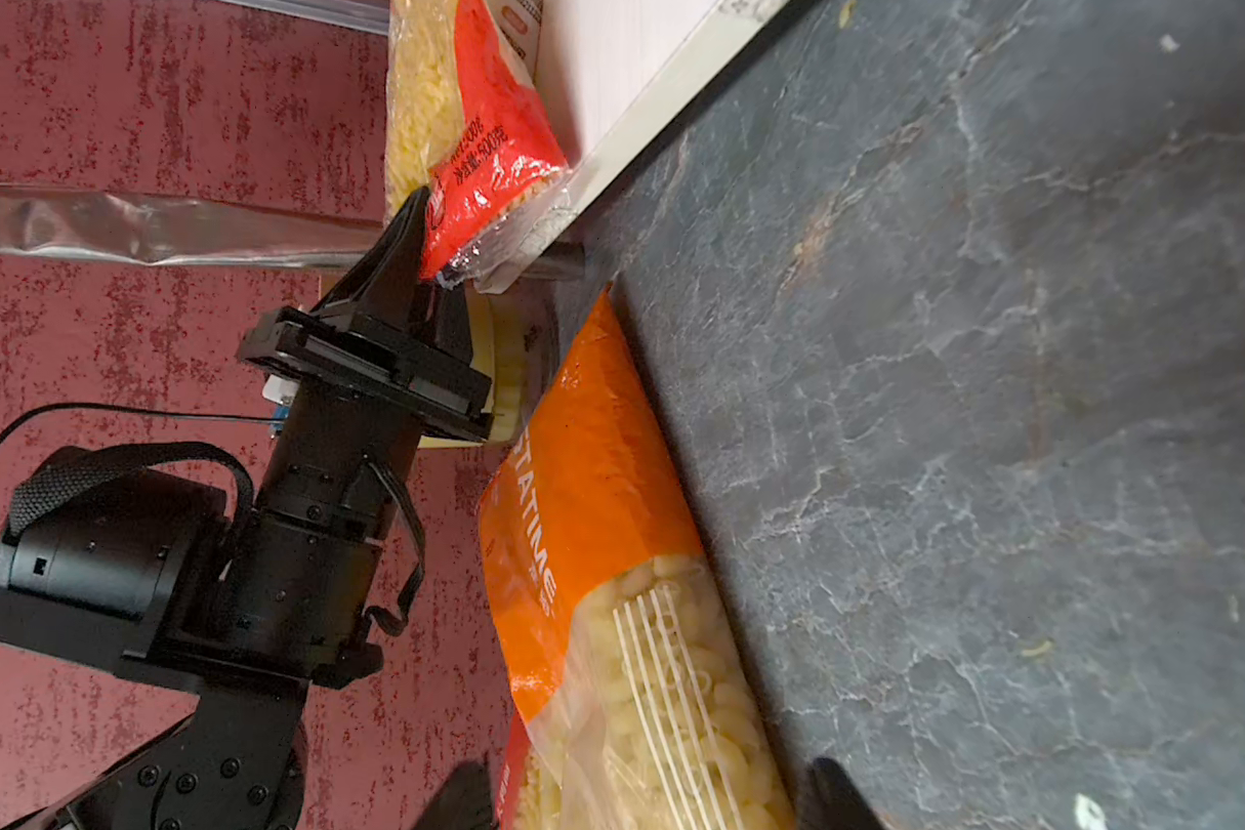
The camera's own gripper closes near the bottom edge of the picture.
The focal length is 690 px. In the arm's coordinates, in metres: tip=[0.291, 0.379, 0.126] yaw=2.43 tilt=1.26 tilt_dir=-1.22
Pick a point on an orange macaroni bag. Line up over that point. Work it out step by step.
Orange macaroni bag: pixel (622, 617)
Spot straight below the gripper: (1162, 684)
Gap right in the image ≈ -0.168 m
Gap up in the image ≈ -0.024 m (measured in the arm's xy plane; from this camera angle, the point appears above the landing spot)
Image right, in the arm's axes = (cos(yaw), sin(yaw)) = (cos(2.43), sin(2.43)) = (-0.757, 0.653)
Image up, in the arm's axes = (-sin(yaw), cos(yaw)) = (-0.653, -0.757)
Move = gap right * image right + gap up * image up = -0.168 * (-0.757, 0.653) + (-0.024) * (-0.653, -0.757) = (0.143, -0.092) m
New position = tip + move = (0.291, 0.379) + (0.143, -0.092) = (0.434, 0.287) m
Length of the move = sqrt(0.143^2 + (-0.092)^2) = 0.170 m
Lined up before moving (within 0.02 m)? 0.170 >= 0.02, so no
